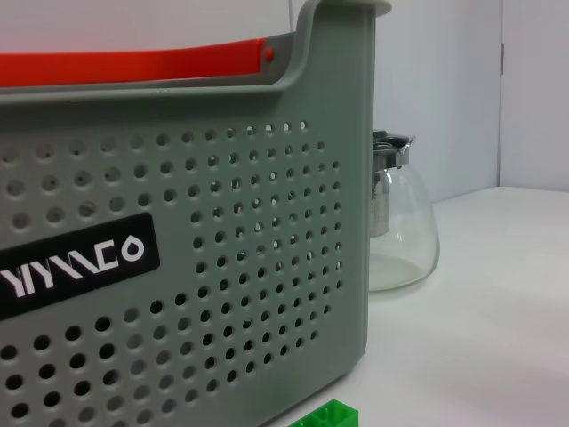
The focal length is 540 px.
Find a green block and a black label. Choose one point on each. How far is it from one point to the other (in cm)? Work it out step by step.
Green block: pixel (334, 408), depth ≈ 25.4 cm
Black label: pixel (52, 270), depth ≈ 17.9 cm
Difference across the image ≈ 12.3 cm
Depth difference = 25.4 − 17.9 = 7.5 cm
Distance = √(difference across the image² + depth difference²) = √(12.3² + 7.5²) = 14.4 cm
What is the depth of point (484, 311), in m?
0.382
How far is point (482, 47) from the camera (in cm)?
75.1
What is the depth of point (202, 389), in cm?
22.3
